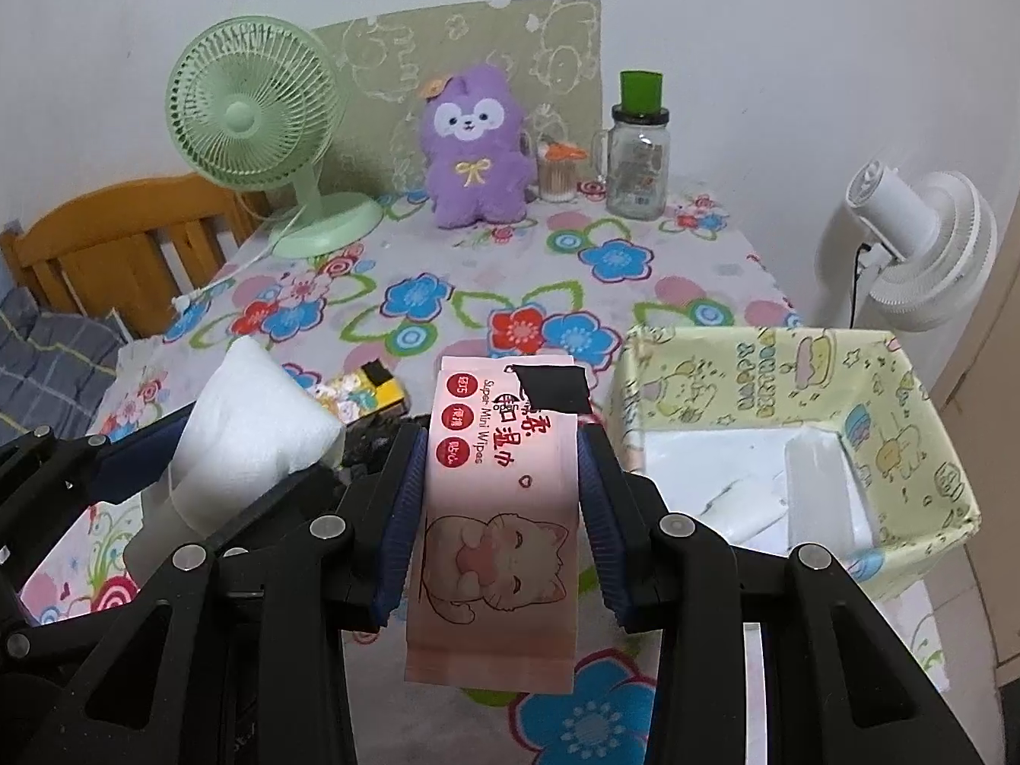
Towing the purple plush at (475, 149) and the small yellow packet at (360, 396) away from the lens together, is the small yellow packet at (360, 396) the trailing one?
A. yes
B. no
A. yes
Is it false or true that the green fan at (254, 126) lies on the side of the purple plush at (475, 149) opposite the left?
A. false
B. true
A. false
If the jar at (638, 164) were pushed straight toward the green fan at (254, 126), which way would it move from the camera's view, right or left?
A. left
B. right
A. left
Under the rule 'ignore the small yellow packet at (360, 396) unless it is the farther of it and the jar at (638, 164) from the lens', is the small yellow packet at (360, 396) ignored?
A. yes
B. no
A. yes
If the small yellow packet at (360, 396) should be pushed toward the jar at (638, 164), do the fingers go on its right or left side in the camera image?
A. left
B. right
A. left
